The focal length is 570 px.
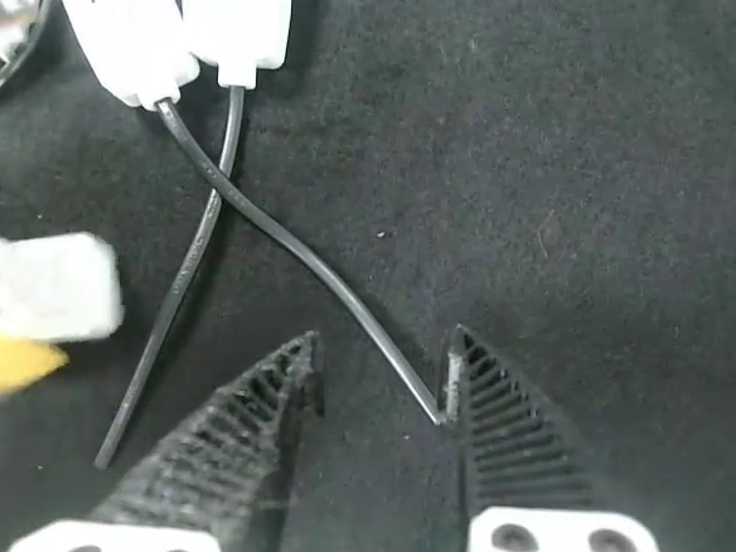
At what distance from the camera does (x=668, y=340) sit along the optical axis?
0.172 metres

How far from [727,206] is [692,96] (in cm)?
3.5

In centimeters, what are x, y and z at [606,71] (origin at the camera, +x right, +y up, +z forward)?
(7.4, 6.3, 17.8)

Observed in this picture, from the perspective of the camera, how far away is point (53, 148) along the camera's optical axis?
0.190 m

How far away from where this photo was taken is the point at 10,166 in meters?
0.191

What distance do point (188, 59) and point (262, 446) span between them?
12.8cm

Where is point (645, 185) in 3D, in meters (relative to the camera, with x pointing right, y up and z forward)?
(0.084, 0.027, 0.175)

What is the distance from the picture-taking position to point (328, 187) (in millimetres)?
182

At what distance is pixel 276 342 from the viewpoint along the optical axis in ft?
0.593

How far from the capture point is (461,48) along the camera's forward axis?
0.182 metres

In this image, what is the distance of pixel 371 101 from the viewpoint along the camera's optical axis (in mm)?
183

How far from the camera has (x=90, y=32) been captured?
17.1 centimetres

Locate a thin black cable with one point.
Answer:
(314,262)

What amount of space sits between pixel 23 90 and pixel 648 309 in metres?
0.213

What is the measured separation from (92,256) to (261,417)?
103mm
